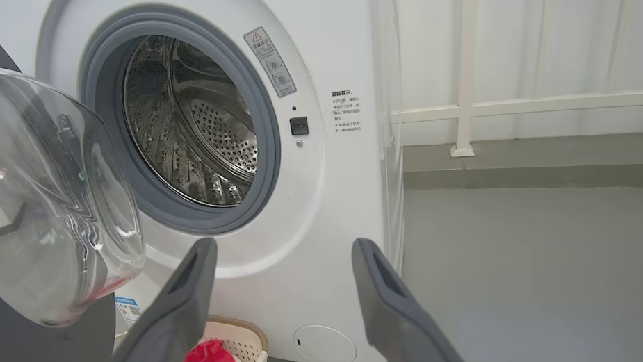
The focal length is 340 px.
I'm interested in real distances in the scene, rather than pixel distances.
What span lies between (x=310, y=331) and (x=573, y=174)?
0.94 meters

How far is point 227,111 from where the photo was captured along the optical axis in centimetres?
71.4

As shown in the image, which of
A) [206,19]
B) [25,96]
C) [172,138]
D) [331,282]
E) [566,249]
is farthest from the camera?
[566,249]

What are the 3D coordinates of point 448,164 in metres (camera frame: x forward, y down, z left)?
(1.157, -0.053, -0.396)

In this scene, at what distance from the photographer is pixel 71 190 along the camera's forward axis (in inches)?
11.12

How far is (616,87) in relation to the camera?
1.04m

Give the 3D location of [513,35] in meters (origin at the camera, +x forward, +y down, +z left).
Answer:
(1.039, -0.409, -0.533)

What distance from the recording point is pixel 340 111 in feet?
1.24

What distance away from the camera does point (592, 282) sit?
746 mm

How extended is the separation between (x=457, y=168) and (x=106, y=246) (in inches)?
41.54

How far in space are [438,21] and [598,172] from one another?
0.62 metres

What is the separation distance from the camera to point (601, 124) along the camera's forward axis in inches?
45.95

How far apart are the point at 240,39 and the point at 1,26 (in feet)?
1.23

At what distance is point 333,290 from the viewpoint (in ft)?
1.63

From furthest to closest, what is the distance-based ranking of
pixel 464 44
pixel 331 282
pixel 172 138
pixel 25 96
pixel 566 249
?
1. pixel 464 44
2. pixel 566 249
3. pixel 172 138
4. pixel 331 282
5. pixel 25 96

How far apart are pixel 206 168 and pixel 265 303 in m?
0.34

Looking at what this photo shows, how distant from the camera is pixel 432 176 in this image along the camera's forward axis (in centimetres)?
115.1

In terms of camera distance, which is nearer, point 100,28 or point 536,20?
point 100,28

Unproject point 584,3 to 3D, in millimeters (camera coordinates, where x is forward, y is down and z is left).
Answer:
(969, -461, -678)

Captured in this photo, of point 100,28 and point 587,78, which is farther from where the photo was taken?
point 587,78

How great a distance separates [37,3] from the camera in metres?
0.39

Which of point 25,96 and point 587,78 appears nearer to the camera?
point 25,96

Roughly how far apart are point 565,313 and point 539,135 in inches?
28.08
